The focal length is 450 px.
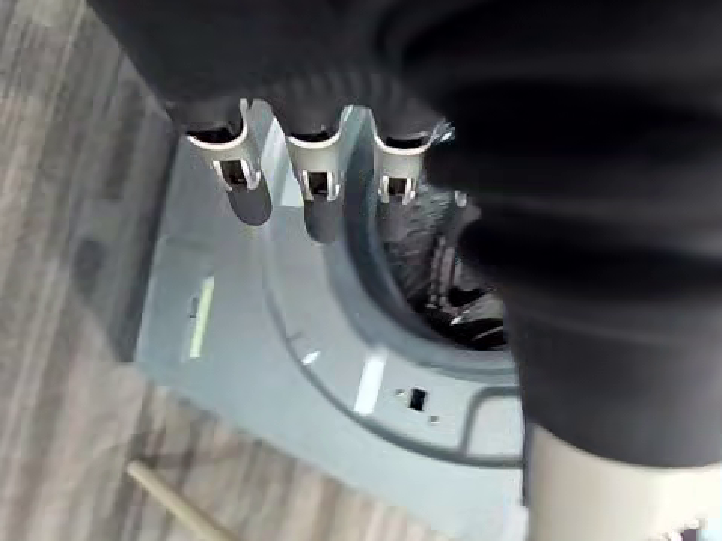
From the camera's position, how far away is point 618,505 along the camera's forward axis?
64 mm

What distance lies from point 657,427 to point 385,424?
0.294 metres

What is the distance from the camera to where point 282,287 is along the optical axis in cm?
42.4

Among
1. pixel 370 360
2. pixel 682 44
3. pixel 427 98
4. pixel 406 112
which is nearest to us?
pixel 682 44

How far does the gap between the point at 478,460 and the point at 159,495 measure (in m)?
0.457

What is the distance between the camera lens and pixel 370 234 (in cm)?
39.0

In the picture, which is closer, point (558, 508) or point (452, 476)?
point (558, 508)

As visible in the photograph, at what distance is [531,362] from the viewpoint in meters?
0.066

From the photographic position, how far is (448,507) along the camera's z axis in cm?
29.0

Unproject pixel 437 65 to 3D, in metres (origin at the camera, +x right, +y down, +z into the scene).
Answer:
(0.010, -0.026, 0.061)

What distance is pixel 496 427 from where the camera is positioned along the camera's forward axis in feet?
0.925

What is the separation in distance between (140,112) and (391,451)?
1.571ft

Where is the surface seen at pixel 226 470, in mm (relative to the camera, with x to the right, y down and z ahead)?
(-225, 336, 743)

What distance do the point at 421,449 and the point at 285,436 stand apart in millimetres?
137

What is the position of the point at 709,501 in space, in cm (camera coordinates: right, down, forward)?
(5.0, 3.3, 6.2)

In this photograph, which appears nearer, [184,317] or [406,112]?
[406,112]

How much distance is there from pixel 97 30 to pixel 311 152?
49.0 centimetres

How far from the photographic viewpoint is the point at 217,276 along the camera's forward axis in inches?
19.00

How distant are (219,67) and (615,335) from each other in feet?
0.255

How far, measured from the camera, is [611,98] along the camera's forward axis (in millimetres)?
48

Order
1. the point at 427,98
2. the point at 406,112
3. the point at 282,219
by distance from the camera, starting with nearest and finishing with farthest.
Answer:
the point at 427,98 < the point at 406,112 < the point at 282,219

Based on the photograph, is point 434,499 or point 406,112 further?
point 434,499

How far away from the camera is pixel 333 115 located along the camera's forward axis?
12.0cm
